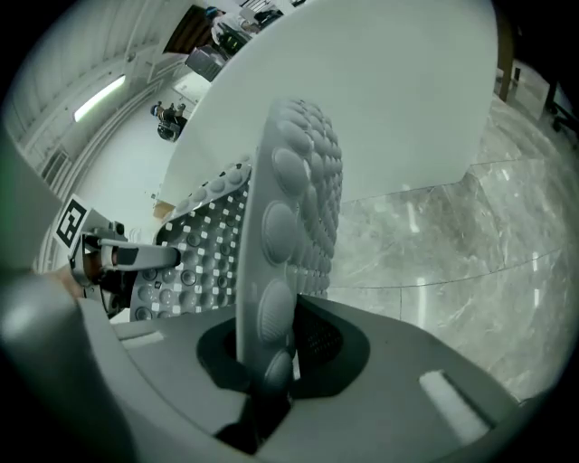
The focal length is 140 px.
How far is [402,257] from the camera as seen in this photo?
1.180ft

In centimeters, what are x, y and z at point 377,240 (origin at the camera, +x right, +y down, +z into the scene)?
(30.4, 4.3, 41.9)

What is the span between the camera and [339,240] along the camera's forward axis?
0.50 metres

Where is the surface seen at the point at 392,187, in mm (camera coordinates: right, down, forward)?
(371, -146, 412)

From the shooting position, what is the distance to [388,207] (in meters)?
0.42

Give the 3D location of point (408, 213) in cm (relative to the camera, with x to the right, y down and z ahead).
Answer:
(40.5, -4.9, 37.5)

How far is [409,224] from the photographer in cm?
36.7

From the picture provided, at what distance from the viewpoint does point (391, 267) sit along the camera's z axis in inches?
14.69

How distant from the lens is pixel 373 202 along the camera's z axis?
1.510ft

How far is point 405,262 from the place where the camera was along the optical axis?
0.35 meters

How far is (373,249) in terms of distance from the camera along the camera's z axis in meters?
0.42

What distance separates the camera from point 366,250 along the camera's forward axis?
434 millimetres
